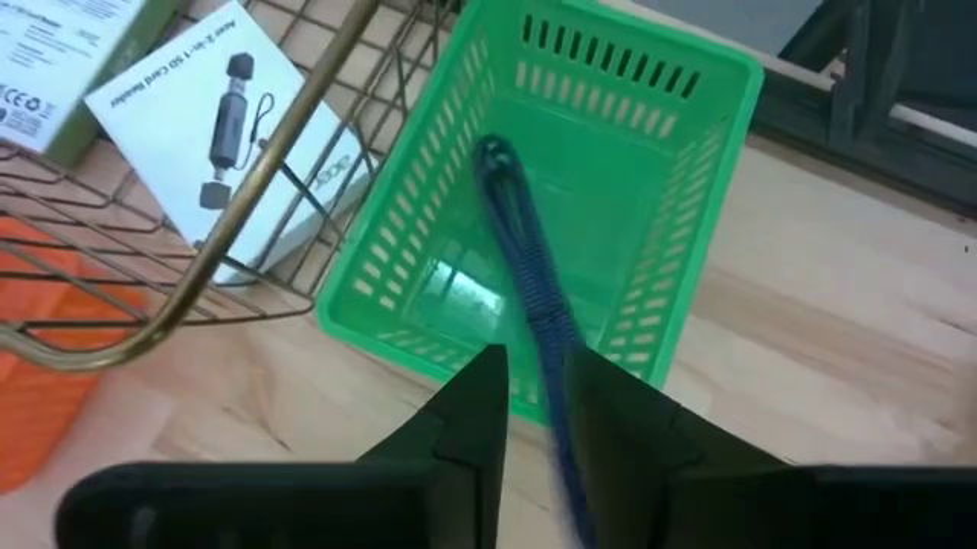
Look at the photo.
### How much reach is still needed along the approach axis to get level with the green basket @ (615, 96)? Give it in centimeters. Just the number.
13.4

### Which way is the orange bin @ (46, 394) from the fingertips, left or right, and how far? Give it in centimeters.
left: 17.7

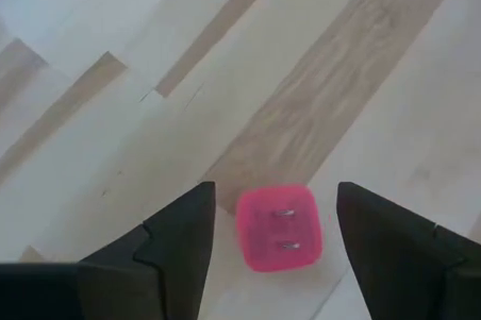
### How much reach is still needed along the approach axis to get level with the pink plug adapter? Give it in centimeters. Just the number.
2.6

### Which way is the pink plug adapter from the fingertips, left or right, and how far? Give it in centimeters.
right: 0.4

